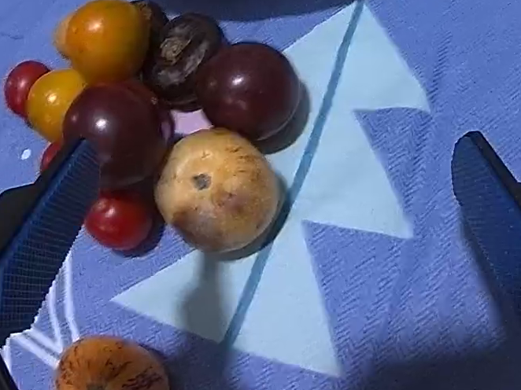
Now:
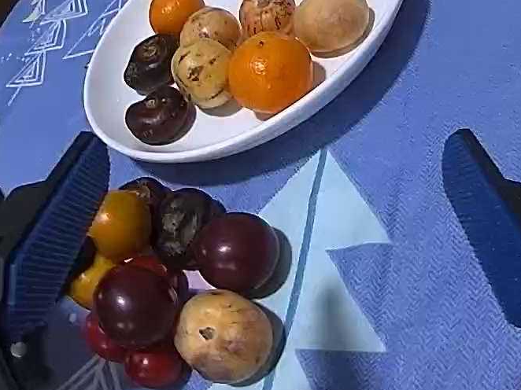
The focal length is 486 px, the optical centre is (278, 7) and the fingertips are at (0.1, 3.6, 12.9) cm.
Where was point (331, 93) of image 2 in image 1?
out of view
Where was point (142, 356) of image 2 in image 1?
[108, 203]
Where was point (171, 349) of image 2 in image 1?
[147, 199]
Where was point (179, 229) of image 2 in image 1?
[181, 57]
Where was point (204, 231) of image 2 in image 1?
[212, 62]
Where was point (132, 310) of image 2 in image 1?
[112, 138]
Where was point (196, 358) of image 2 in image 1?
[180, 213]
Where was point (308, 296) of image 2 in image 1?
[323, 159]
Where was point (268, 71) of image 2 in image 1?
out of view
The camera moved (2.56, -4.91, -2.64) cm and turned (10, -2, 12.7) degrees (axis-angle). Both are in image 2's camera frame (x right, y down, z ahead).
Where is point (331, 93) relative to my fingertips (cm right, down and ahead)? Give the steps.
Match in image 1: out of view, so can't triangulate
Depth: about 24.8 cm
Right of the camera = (x - centre x) * depth / focal length = (331 - 278) * 24.8 / 486 = 2.7 cm
Down from the camera = (y - centre y) * depth / focal length = (93 - 7) * 24.8 / 486 = 4.4 cm
From the fingertips = (right, down, depth) - fingertips = (2.7, 4.4, 24.8) - (0.1, 3.6, 12.9) = (2.6, 0.8, 11.9) cm
Is that point where the fingertips would close? no
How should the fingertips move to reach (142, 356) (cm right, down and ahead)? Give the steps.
Match in image 1: (108, 203)
Lens distortion: too large to triangulate
Depth: about 17.2 cm
Right of the camera: about -6.2 cm
Down from the camera: about 15.9 cm
From the fingertips = (right, down, depth) - fingertips = (-6.2, 15.9, 17.2) - (0.1, 3.6, 12.9) = (-6.3, 12.3, 4.3) cm
Is that point where the fingertips would close? no
